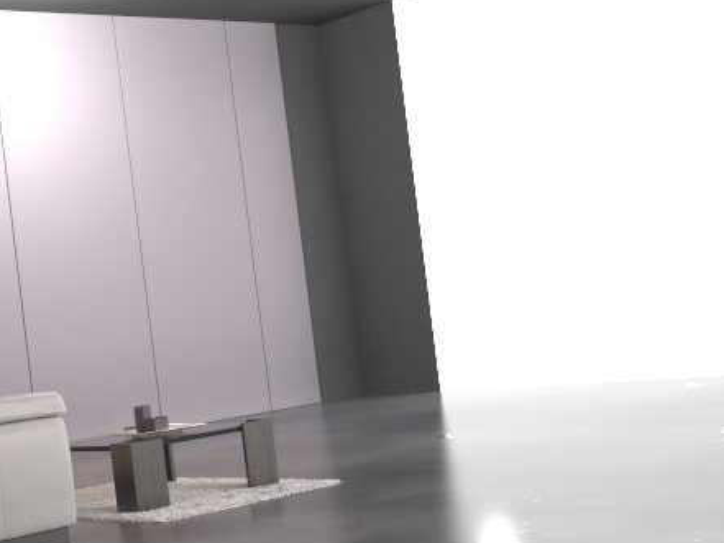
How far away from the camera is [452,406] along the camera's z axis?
935 centimetres

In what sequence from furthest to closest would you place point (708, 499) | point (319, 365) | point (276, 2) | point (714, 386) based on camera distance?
point (319, 365)
point (276, 2)
point (714, 386)
point (708, 499)

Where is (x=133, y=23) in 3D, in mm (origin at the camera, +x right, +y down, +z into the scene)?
(-1658, -1799, 10524)

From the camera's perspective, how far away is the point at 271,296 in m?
11.1

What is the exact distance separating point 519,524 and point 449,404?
206 inches

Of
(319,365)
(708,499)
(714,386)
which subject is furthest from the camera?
(319,365)

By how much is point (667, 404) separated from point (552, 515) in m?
3.41

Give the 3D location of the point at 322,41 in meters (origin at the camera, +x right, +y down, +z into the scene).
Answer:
(-0.32, -1.85, 11.73)

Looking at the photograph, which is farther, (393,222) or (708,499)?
(393,222)

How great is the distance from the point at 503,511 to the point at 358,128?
23.5ft

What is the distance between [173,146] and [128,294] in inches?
46.2

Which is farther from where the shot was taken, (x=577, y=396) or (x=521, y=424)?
(x=577, y=396)

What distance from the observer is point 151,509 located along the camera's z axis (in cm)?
560

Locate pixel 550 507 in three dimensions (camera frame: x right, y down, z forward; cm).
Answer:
(59, 74, 456)

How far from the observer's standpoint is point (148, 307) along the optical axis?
1036cm

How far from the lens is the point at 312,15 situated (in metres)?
11.3

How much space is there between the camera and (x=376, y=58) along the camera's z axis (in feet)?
37.0

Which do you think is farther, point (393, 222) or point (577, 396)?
point (393, 222)

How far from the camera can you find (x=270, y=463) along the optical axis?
19.7 feet

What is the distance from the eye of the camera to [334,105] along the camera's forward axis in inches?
460

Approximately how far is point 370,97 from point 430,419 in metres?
3.63

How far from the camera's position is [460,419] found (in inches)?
325

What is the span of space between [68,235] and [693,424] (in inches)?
197
